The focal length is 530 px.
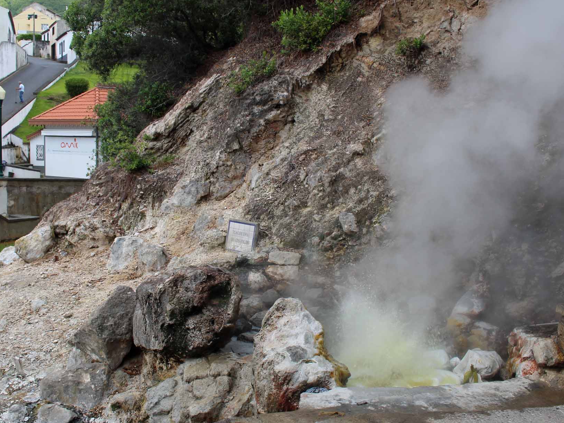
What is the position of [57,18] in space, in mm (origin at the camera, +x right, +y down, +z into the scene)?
(-28512, -24568, 65886)

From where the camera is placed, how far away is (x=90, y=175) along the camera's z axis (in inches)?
523

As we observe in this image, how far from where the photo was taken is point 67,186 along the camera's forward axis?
16.3m

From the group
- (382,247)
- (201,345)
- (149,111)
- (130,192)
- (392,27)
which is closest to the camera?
(201,345)

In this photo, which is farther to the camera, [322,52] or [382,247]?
[322,52]

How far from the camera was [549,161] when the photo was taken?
5.48m

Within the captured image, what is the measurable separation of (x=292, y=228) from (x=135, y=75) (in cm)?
659

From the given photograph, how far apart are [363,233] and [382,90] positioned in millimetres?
2185

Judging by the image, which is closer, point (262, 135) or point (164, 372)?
point (164, 372)

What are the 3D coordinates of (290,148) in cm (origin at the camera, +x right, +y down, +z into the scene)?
(11, -90, 762)

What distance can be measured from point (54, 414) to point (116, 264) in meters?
3.07

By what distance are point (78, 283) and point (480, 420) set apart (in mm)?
5590

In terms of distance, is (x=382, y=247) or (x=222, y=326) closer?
(x=222, y=326)

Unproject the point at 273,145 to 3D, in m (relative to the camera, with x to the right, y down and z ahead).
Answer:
(-0.14, -0.99, 7.95)

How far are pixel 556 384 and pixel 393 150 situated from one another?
10.6ft

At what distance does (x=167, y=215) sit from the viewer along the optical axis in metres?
8.15

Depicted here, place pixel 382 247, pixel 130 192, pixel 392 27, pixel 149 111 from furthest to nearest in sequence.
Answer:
1. pixel 149 111
2. pixel 130 192
3. pixel 392 27
4. pixel 382 247

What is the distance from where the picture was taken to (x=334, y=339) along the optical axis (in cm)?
528

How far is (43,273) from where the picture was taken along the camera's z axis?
25.6ft

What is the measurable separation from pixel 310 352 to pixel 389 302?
4.89 feet

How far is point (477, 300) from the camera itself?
5196mm

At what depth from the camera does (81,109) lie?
18.1 meters

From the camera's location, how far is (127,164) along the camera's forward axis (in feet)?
29.5
